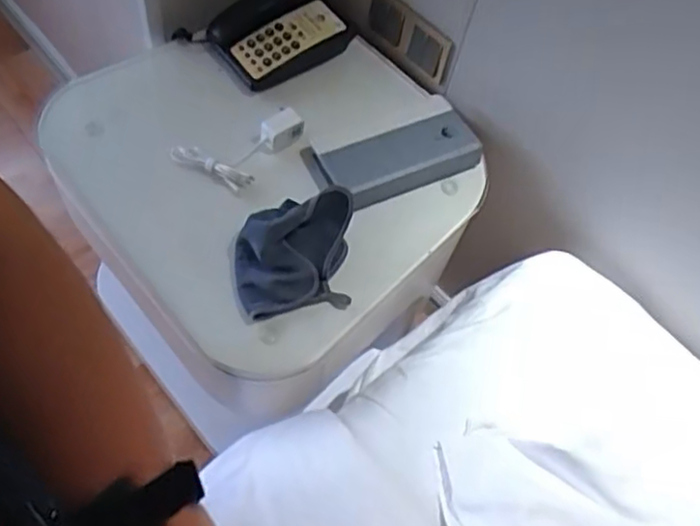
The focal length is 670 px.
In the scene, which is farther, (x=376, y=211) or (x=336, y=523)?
(x=376, y=211)

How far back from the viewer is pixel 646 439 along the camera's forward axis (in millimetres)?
819

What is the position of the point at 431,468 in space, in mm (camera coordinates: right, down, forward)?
(97, 247, 828)

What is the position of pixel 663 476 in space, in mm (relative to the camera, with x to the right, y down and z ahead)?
(360, 244, 804)

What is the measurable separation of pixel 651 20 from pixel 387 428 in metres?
0.646

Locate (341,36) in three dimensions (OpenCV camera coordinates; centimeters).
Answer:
(-1.5, -36.9, 107.4)

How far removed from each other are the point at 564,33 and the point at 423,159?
10.71 inches

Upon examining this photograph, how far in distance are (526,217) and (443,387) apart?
1.410ft

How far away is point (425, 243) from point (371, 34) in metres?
0.426

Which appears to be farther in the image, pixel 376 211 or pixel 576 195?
pixel 576 195

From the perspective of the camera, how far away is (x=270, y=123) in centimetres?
96.1

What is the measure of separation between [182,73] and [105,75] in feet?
0.426

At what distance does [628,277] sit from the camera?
3.662 ft

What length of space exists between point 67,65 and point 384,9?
98.0 centimetres

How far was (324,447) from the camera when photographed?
826 mm

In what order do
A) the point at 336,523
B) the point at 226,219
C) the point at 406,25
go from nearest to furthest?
the point at 336,523 < the point at 226,219 < the point at 406,25

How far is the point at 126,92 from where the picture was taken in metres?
1.064

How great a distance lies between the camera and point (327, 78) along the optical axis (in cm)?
109.9

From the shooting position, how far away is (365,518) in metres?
0.766

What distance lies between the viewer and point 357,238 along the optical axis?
97.5 centimetres

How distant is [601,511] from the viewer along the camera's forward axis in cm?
76.0

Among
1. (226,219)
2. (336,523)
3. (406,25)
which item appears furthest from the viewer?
(406,25)

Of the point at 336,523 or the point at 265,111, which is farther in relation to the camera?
the point at 265,111
